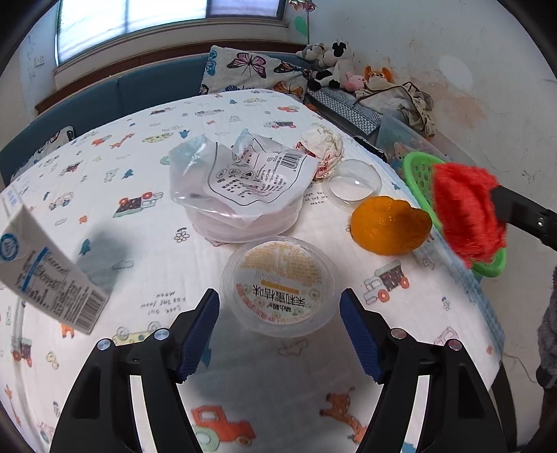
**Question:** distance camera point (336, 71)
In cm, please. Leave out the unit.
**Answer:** 92.1

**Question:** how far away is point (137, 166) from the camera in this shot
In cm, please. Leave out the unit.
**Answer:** 22.2

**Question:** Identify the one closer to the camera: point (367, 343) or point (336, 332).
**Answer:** point (367, 343)

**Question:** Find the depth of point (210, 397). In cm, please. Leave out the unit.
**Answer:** 10.1

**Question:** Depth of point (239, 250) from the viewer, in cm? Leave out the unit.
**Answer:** 15.2

